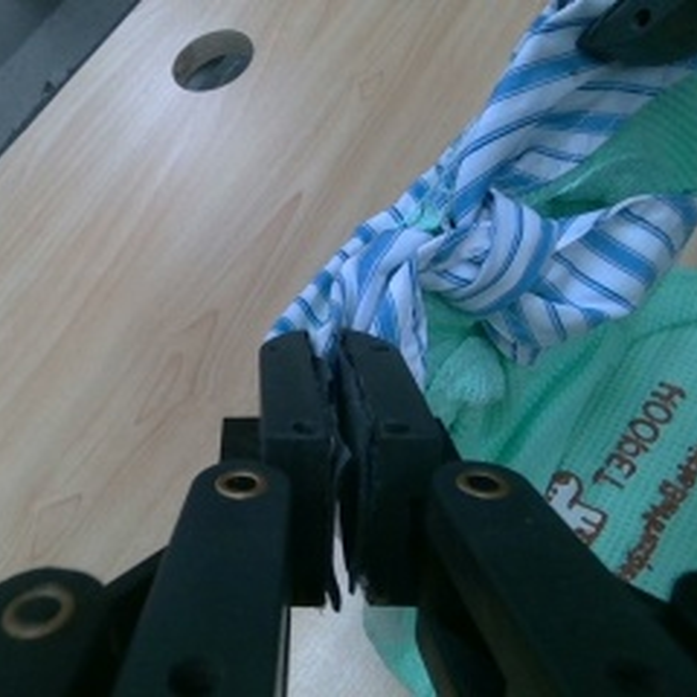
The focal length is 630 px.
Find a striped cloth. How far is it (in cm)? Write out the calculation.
Location: (541, 274)
Edges: (454, 146), (636, 304)
Size in the image = sqrt((636 - 454)**2 + (304 - 146)**2) = 241 px
Actual size ~ 5.1 cm
Distance from the camera = focal length * actual size / size in the image = 630 * 5.1 / 241 = 13.3 cm
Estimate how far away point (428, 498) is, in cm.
7.2
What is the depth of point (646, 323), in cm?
22.8
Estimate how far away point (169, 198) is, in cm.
32.3
